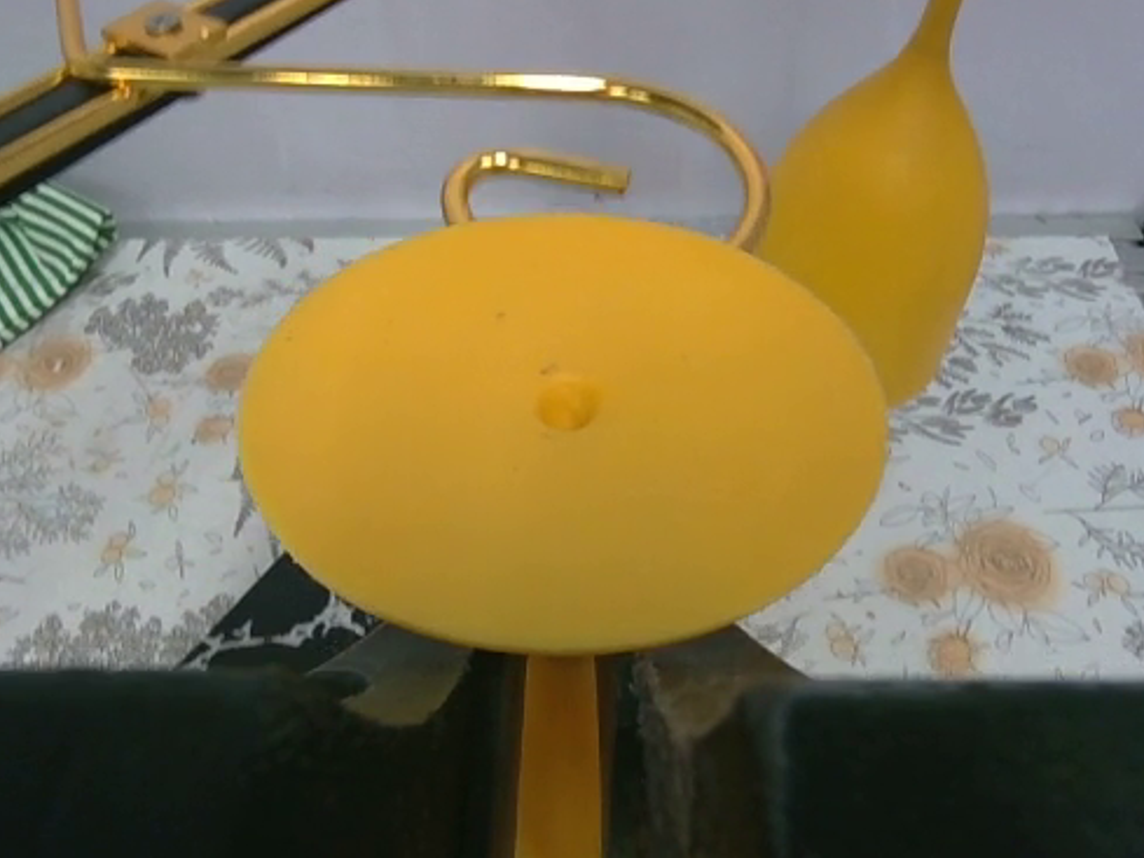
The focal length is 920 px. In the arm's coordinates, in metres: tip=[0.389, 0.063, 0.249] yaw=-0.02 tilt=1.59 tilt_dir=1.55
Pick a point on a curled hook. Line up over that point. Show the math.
Curled hook: pixel (71, 26)
Where the gripper would land: (565, 515)
Offset right in the picture ≈ -0.097 m
Offset up in the picture ≈ 0.091 m
Picture right, in the arm's axes = (cos(yaw), sin(yaw)) = (cos(-0.02), sin(-0.02)) = (1.000, -0.020)
Picture up, in the arm's axes = (-sin(yaw), cos(yaw)) = (0.020, 1.000)
Move = offset right × picture right + offset up × picture up = -0.097 × (1.000, -0.020) + 0.091 × (0.020, 1.000) = (-0.095, 0.093) m
Target = tip + move = (0.389, 0.063) + (-0.095, 0.093) = (0.294, 0.156) m
Length of the move = √((-0.095)² + 0.093²) = 0.133 m
Already lined up (within 0.02 m)? 0.133 ≥ 0.02, so no
